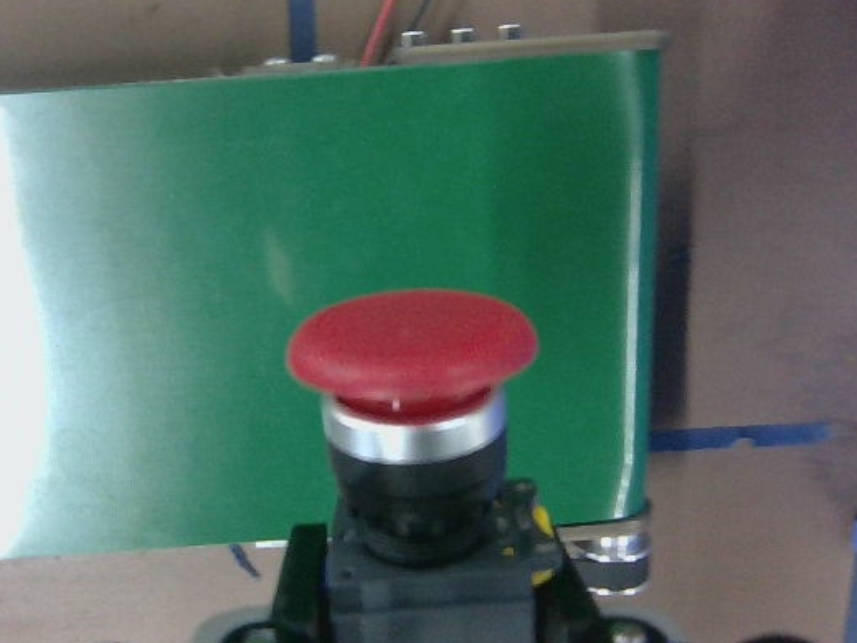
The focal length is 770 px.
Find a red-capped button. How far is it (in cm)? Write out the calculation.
Pixel: (415, 352)
Edges: (288, 364), (538, 342)
Size in the image = √((538 − 288)² + (364 − 342)²) = 251 px
Physical size ≈ 4.9 cm
Depth = focal length × physical size ÷ size in the image = 770 × 4.9 ÷ 251 = 15.0 cm
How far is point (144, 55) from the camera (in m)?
0.30
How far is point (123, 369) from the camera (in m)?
0.25
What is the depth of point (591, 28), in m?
0.31
